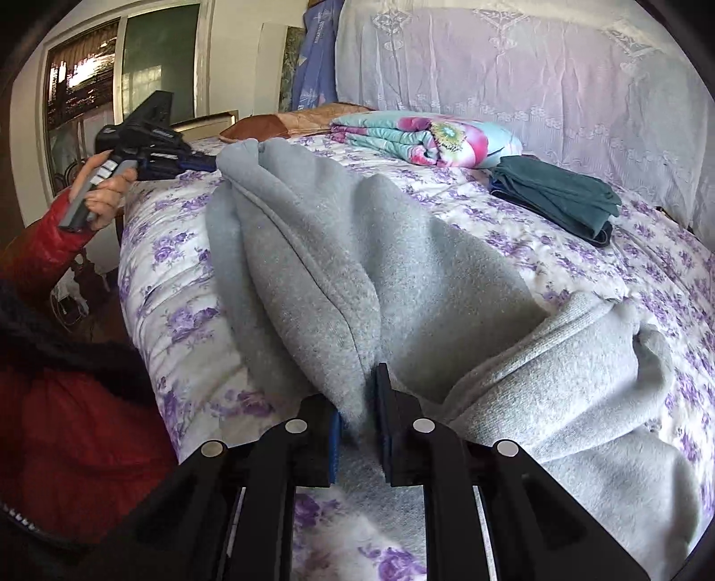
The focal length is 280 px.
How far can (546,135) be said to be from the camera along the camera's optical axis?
576mm

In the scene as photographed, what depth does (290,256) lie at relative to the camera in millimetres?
141

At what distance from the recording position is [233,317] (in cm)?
16.2

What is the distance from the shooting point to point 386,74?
834 mm

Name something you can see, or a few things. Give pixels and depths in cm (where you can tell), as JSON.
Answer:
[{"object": "floral bed", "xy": [603, 267]}, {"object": "grey fleece pants", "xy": [401, 267], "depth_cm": 16.1}, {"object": "white lace cover", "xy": [536, 67]}, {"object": "folded teal garment", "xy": [554, 196], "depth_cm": 38.1}]

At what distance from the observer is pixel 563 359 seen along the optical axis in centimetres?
10.1

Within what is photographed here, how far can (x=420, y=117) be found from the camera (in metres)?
0.51

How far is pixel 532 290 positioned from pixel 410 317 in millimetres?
158

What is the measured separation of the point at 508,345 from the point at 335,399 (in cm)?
9.4

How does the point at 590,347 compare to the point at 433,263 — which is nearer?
the point at 590,347

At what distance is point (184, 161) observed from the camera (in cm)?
27.4

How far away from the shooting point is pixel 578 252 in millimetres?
312

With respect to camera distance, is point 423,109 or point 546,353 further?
point 423,109

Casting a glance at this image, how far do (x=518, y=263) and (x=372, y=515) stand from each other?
27.3cm

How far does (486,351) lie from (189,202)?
0.40 meters

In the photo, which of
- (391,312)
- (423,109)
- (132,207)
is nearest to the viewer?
(391,312)

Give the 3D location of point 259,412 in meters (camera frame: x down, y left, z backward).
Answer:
(0.054, 0.049, -0.123)

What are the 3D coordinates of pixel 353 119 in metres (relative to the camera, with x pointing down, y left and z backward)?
(-0.531, 0.017, -0.665)
